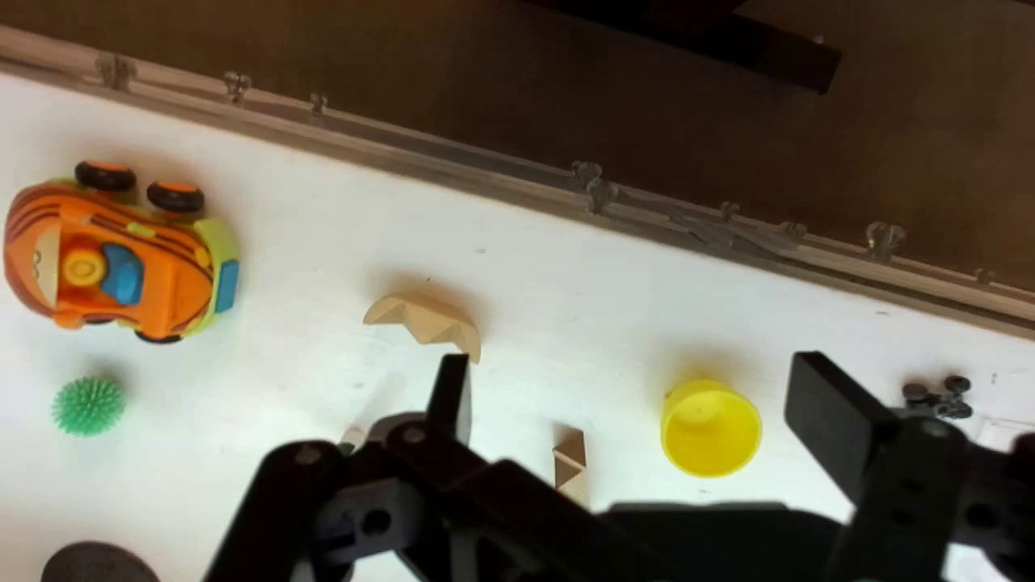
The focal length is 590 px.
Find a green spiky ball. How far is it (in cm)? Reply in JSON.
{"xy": [88, 406], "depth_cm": 37.0}
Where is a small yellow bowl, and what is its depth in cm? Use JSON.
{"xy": [711, 428], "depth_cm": 36.1}
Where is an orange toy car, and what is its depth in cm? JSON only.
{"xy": [120, 259], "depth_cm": 32.5}
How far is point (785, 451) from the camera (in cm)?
38.5
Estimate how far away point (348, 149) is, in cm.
36.7
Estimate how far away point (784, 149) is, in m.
1.10
